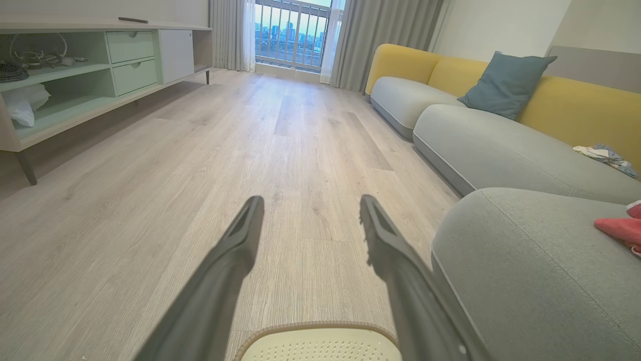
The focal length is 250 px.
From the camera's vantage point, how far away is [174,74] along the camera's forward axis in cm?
162.6

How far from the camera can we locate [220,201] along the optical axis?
0.919 m

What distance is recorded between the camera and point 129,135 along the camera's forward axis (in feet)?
4.119

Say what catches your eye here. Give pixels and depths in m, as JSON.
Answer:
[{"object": "blue cushion", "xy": [506, 82], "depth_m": 1.522}]

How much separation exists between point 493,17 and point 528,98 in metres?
1.328

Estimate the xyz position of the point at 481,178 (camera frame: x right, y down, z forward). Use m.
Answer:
(0.741, 0.026, 1.089)

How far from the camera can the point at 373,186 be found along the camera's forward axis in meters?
1.201

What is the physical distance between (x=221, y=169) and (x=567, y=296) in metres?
1.150

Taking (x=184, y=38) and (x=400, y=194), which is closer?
(x=400, y=194)

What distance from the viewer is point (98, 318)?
1.682ft

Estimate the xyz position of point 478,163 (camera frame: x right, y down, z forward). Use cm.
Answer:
(74.5, -4.1, 111.2)

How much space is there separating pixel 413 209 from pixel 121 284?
1.046m

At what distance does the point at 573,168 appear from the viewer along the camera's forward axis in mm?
822

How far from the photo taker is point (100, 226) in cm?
72.6

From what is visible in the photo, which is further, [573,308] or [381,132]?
[381,132]

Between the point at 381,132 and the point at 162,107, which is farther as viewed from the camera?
the point at 381,132

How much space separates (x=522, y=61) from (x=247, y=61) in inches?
116.35

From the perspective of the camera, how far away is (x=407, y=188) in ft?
4.068
